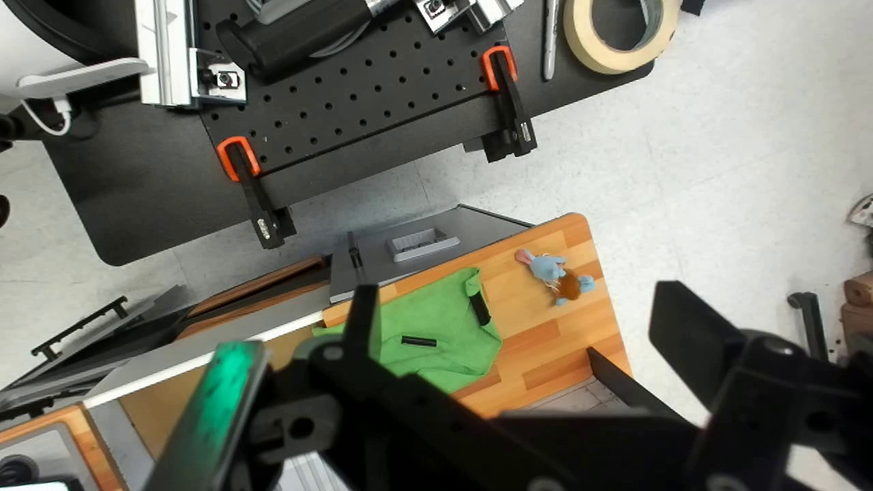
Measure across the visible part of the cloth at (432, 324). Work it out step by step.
True size ~ 14.8 cm
Endpoints: (417, 290), (461, 387)
Size in pixels = sqrt((461 - 417)**2 + (387 - 290)**2) = 107 px
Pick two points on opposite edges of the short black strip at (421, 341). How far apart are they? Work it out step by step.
True size ~ 4.8 cm
Endpoints: (402, 339), (436, 343)
Size in pixels = sqrt((436 - 402)**2 + (343 - 339)**2) = 34 px
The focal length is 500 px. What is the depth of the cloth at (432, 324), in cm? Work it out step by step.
Depth = focal length * true size / size in pixels = 500 * 14.8 / 107 = 69.2 cm
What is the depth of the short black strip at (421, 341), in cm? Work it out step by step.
Depth = focal length * true size / size in pixels = 500 * 4.8 / 34 = 70.6 cm
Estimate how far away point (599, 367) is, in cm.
71.2
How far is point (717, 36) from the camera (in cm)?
129.2
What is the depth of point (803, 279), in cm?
145.2
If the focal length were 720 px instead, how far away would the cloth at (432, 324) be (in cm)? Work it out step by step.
Depth = focal length * true size / size in pixels = 720 * 14.8 / 107 = 99.6 cm
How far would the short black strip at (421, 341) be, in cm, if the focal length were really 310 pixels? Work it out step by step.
Depth = focal length * true size / size in pixels = 310 * 4.8 / 34 = 43.8 cm
